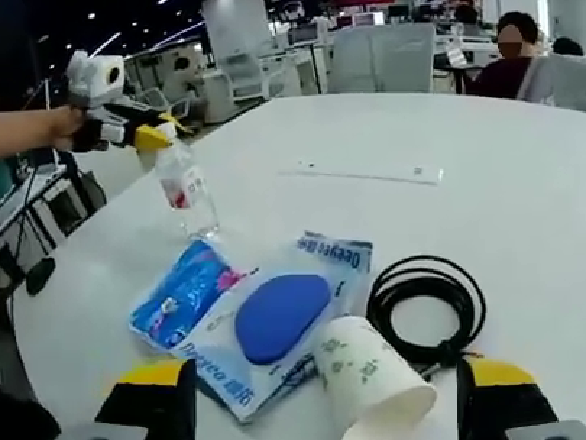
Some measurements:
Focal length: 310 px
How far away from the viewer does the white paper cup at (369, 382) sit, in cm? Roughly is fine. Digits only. 16
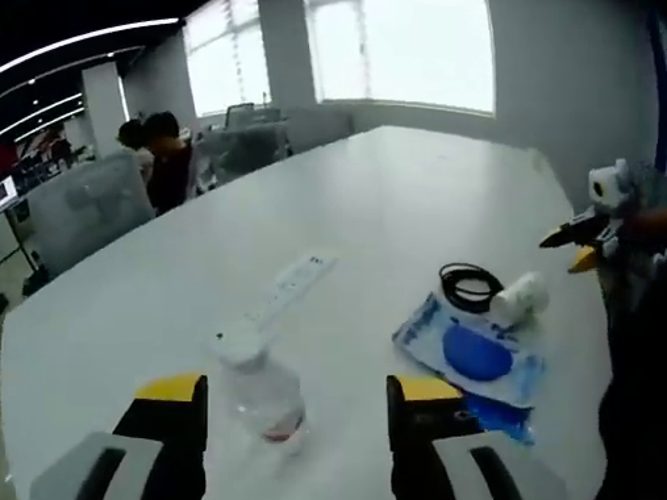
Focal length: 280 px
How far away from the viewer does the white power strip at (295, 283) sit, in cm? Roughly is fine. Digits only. 49
